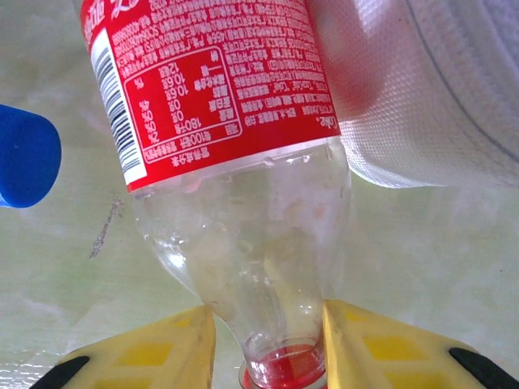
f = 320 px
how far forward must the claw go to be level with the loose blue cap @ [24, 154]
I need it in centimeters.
2.0 cm
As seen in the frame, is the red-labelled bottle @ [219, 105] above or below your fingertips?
above
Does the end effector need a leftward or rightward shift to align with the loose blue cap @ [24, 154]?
left
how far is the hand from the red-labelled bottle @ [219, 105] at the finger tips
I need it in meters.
0.062 m
